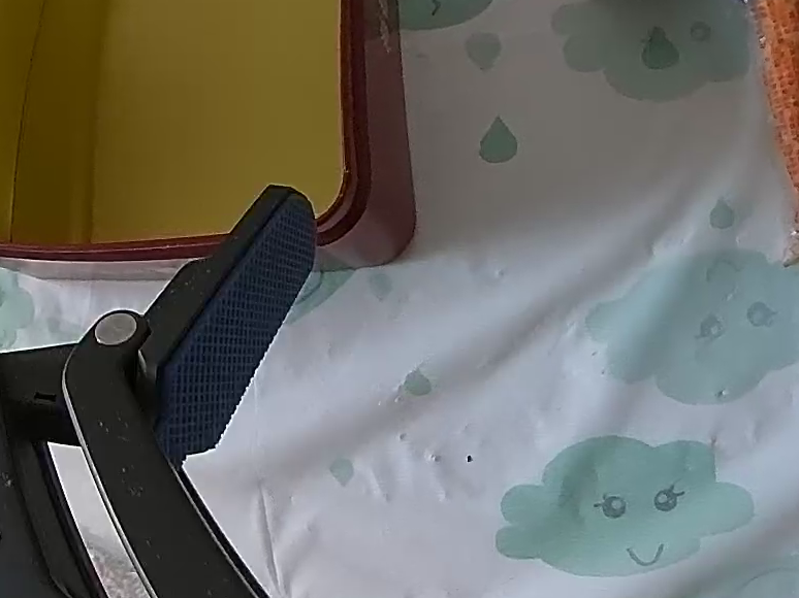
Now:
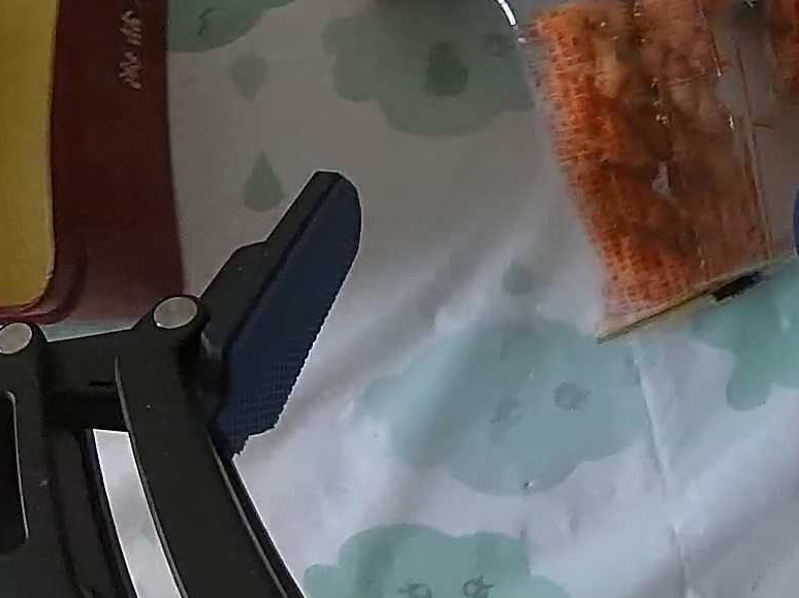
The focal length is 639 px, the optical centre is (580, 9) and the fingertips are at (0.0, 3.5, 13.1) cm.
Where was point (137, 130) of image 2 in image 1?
[389, 88]
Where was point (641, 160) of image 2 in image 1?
out of view
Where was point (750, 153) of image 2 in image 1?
out of view
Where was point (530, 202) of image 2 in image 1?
[731, 152]
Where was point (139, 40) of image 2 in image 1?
[386, 14]
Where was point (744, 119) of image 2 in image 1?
out of view
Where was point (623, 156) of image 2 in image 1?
out of view
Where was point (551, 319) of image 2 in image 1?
[745, 249]
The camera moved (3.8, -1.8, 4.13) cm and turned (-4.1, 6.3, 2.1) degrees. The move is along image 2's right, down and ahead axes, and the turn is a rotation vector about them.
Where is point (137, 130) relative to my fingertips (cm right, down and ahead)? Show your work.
In image 1: (389, 88)
Lens distortion: too large to triangulate
Depth ≈ 13.0 cm
Right of the camera ≈ -11.1 cm
Down from the camera ≈ 3.0 cm
From the fingertips = (right, down, depth) - fingertips = (-11.1, 3.0, 13.0) - (0.0, 3.5, 13.1) = (-11.1, -0.5, -0.1) cm
Would closing now pinch that exact spot? no
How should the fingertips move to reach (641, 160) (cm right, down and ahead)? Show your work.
In image 1: out of view, so can't triangulate
Depth ≈ 12.7 cm
Right of the camera = (x - centre x) * depth / focal length = (641 - 580) * 12.7 / 639 = 1.2 cm
Down from the camera = (y - centre y) * depth / focal length = (160 - 9) * 12.7 / 639 = 3.0 cm
From the fingertips = (right, down, depth) - fingertips = (1.2, 3.0, 12.7) - (0.0, 3.5, 13.1) = (1.2, -0.5, -0.4) cm
Would closing now pinch that exact spot? yes
